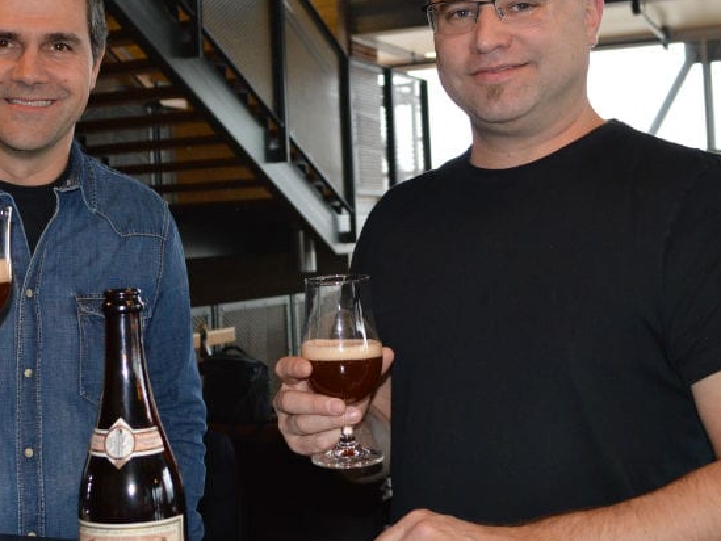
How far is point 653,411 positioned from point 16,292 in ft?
3.48

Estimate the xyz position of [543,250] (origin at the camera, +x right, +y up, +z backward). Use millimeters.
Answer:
(268, 30, -1686)

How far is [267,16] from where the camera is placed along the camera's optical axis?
6.79 metres

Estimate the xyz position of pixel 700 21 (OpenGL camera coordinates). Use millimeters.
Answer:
(3578, 2646, -12220)

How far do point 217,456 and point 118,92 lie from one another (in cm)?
414

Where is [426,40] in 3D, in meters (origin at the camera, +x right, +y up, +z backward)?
(0.72, 2.58, -12.51)

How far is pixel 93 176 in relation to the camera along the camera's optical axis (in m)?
2.02

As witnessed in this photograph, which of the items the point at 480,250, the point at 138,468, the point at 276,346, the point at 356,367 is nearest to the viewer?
the point at 138,468

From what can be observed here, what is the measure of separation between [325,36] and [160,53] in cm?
216

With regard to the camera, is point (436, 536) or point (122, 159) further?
point (122, 159)

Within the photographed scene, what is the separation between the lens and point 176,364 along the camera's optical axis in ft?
6.64

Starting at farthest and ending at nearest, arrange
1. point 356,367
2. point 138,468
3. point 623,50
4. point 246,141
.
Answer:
point 623,50 > point 246,141 > point 356,367 > point 138,468

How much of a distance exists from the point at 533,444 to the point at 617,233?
0.33 meters

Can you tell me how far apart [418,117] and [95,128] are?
390 centimetres

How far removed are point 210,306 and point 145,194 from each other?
4591 mm

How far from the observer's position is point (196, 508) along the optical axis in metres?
2.03

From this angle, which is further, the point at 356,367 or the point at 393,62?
the point at 393,62

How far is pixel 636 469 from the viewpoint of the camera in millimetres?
1612

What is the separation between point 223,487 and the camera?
2.72 meters

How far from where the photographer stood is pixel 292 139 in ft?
23.6

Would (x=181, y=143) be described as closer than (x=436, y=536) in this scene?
No

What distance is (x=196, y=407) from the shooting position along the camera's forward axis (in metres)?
2.04

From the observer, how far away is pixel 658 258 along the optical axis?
5.28ft
